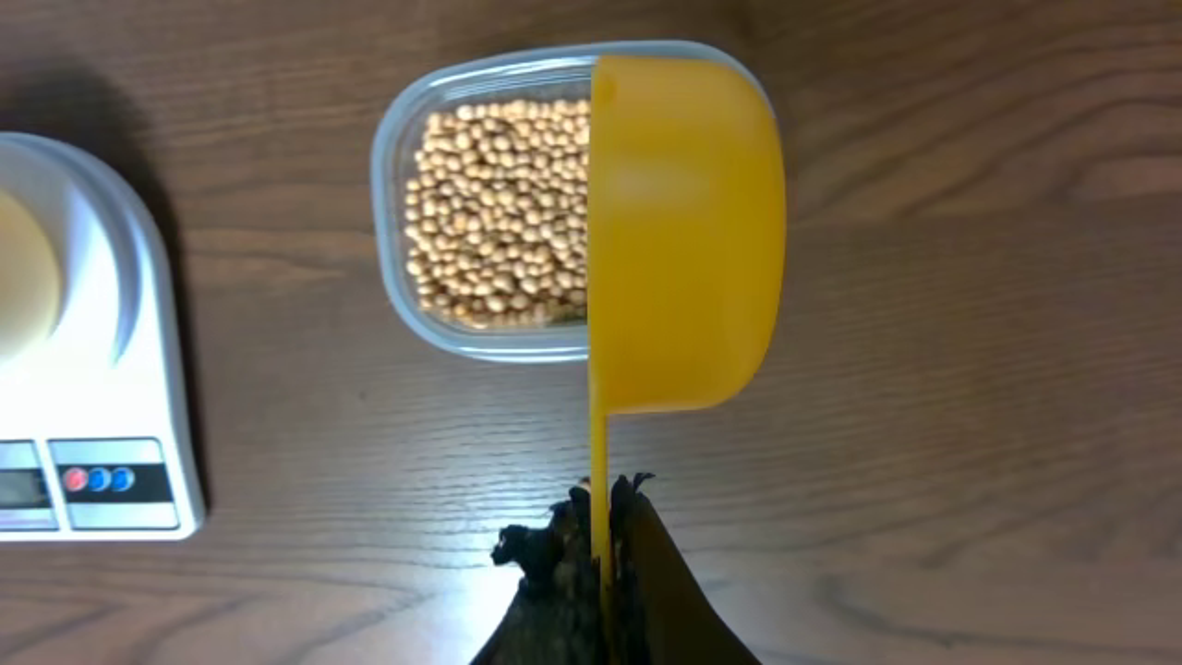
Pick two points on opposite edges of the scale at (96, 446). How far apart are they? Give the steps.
Actual size ≈ 20.7 cm
Edges: (102, 163), (102, 540)
Size in the image = 540 - 163 = 377 px
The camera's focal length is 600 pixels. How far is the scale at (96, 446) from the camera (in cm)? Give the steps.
Depth = focal length × actual size / size in the image = 600 × 20.7 / 377 = 32.9 cm
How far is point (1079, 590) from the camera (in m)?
0.299
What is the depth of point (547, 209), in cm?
26.2
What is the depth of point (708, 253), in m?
0.087
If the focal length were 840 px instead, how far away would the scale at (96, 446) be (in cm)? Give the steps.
Depth = focal length × actual size / size in the image = 840 × 20.7 / 377 = 46.1 cm
